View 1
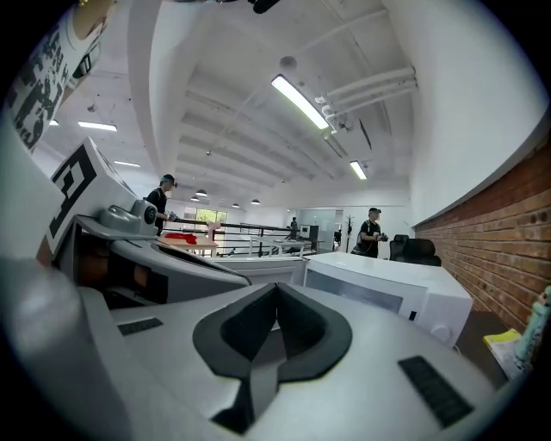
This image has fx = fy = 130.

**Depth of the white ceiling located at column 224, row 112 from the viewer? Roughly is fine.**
222 centimeters

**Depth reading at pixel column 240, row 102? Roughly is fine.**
201 centimeters

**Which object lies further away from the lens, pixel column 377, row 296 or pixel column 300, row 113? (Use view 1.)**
pixel column 300, row 113

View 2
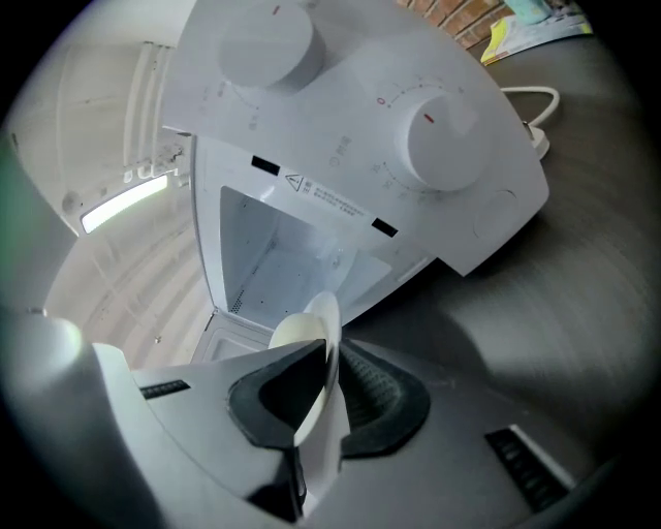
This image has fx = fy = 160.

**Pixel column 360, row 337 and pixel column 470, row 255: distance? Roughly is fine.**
19 centimeters

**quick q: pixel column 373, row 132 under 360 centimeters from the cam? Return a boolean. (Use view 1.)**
true

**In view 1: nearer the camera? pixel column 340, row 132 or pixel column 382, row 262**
pixel column 382, row 262

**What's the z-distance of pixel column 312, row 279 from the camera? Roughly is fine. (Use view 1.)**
43 centimeters

